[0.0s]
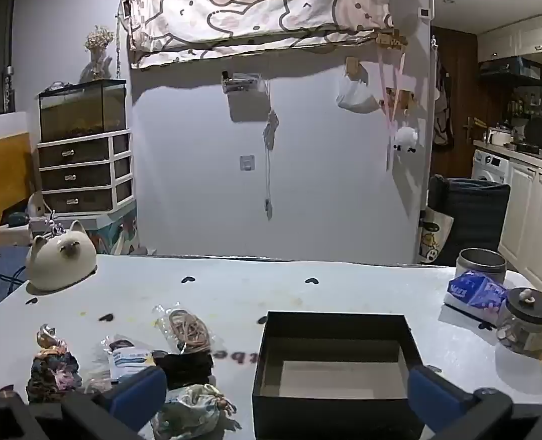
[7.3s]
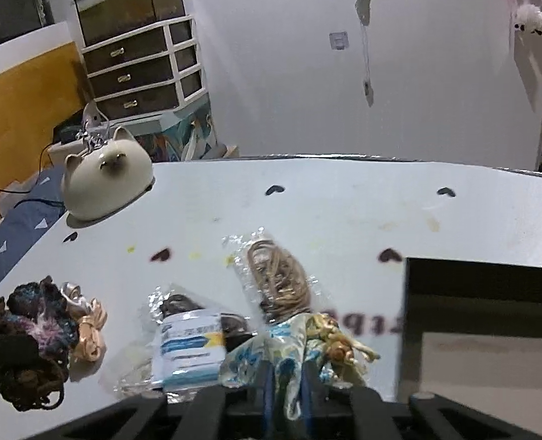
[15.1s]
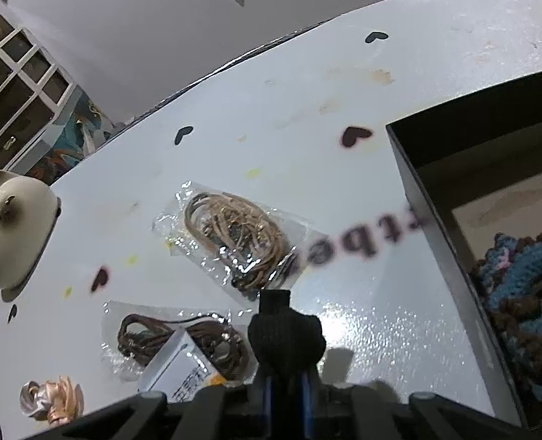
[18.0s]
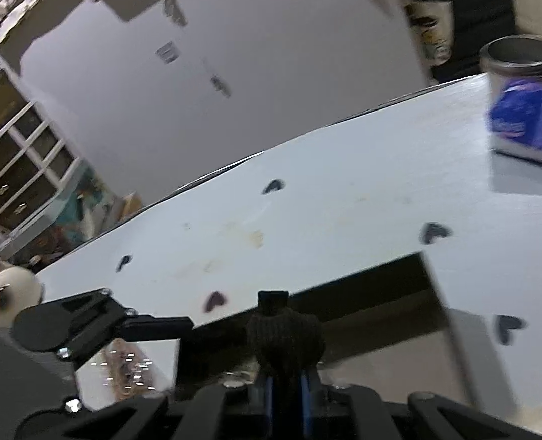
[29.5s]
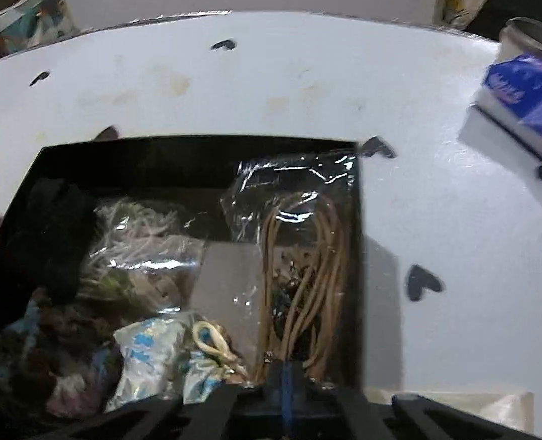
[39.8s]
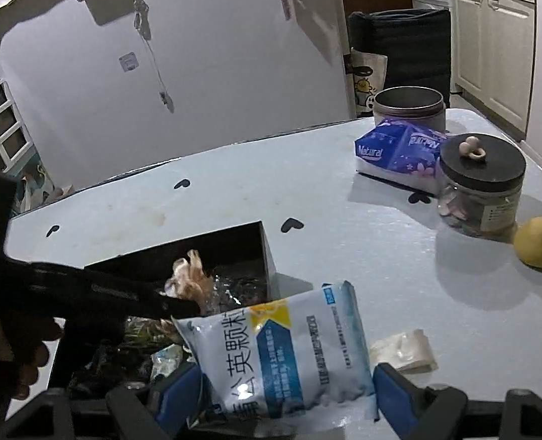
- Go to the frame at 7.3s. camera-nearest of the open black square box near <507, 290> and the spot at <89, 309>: the open black square box near <507, 290>
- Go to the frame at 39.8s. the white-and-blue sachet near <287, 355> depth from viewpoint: 0.13 m
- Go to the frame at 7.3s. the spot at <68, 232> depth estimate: 0.60 m
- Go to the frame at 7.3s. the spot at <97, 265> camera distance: 0.50 m
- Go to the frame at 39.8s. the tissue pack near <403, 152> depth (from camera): 0.43 m
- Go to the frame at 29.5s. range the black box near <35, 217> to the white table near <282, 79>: 0.25 m
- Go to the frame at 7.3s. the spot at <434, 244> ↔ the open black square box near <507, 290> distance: 0.13 m
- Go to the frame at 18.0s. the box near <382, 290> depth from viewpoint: 0.25 m
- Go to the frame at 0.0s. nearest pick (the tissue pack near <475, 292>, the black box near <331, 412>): the black box
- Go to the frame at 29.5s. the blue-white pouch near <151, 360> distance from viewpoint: 0.15 m
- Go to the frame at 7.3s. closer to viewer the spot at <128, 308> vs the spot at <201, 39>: the spot at <128, 308>
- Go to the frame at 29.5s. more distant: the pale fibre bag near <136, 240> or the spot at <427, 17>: the spot at <427, 17>
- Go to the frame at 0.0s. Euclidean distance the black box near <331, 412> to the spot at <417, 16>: 1.34 m
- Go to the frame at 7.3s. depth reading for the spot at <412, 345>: 0.31 m
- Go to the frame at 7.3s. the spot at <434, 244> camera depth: 0.42 m
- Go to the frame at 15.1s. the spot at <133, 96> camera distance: 1.12 m
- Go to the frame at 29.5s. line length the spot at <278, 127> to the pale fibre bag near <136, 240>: 0.15 m
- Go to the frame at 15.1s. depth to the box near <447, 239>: 0.15 m
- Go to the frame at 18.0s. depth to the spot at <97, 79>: 1.04 m
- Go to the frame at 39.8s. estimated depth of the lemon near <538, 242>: 0.30 m
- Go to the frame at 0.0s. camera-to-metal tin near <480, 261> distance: 0.71 m
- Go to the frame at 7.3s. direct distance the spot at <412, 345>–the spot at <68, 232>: 0.58 m
